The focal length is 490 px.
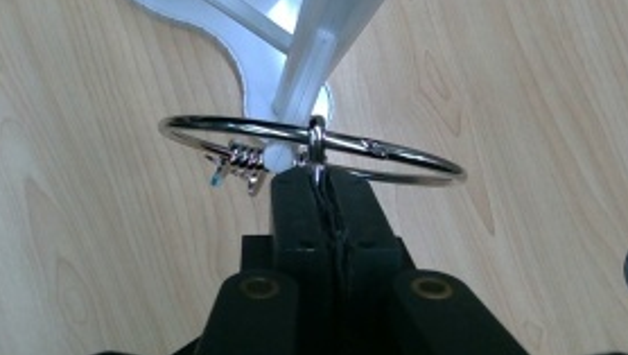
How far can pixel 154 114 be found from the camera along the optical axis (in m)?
0.315

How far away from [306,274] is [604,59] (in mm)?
356

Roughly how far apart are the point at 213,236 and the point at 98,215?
76mm

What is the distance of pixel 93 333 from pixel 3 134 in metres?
0.142

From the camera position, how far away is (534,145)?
35.0 centimetres

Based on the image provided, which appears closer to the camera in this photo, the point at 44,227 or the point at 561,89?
the point at 44,227

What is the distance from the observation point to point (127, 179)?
31.2 centimetres

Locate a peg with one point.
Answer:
[306, 80]

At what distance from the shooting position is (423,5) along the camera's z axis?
1.117ft

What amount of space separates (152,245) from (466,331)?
0.920ft

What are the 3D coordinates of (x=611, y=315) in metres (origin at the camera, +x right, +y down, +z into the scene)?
(0.204, 0.095, 0.355)

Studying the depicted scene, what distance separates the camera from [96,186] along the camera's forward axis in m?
0.309

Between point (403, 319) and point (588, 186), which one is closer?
point (403, 319)

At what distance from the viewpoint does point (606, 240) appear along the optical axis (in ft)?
1.167

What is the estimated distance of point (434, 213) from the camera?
340 millimetres

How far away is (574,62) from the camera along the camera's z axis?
0.354 metres

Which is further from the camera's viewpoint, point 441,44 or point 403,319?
point 441,44

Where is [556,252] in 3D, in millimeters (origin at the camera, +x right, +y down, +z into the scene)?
(165, 51, 351)
